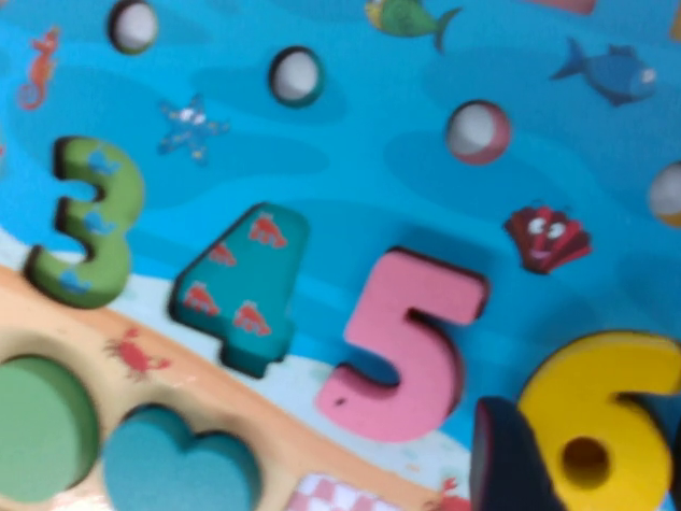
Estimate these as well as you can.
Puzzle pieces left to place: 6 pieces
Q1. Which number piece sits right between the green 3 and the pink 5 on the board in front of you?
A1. the teal 4

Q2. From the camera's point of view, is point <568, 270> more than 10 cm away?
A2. yes

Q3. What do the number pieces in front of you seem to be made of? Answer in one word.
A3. wood

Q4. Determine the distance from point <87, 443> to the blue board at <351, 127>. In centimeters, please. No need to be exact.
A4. 9 cm

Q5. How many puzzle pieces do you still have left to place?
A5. I have 6 pieces left to place.

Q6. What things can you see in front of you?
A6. I can see a sea-themed puzzle board with number pieces 3, 4, 5 and 6, a green rounded piece, a teal heart, and pictures of sea animals.

